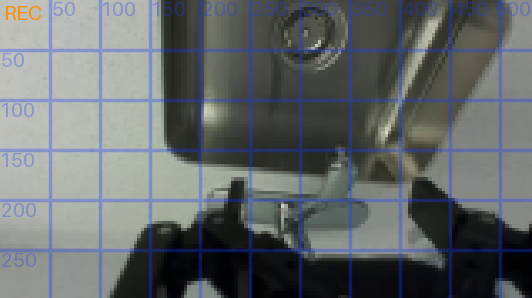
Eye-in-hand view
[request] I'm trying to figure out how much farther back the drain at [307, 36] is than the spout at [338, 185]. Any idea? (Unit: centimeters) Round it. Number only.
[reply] 23
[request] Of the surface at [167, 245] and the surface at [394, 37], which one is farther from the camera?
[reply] surface at [394, 37]
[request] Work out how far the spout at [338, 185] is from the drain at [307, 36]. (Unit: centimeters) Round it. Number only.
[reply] 32
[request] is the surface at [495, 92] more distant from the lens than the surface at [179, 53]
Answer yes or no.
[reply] no
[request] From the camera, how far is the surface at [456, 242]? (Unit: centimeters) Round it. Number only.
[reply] 9
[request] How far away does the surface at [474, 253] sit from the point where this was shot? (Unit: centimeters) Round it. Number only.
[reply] 9
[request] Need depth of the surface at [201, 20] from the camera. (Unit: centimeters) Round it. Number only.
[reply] 46
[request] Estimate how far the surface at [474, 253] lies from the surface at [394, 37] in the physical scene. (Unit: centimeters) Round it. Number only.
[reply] 48
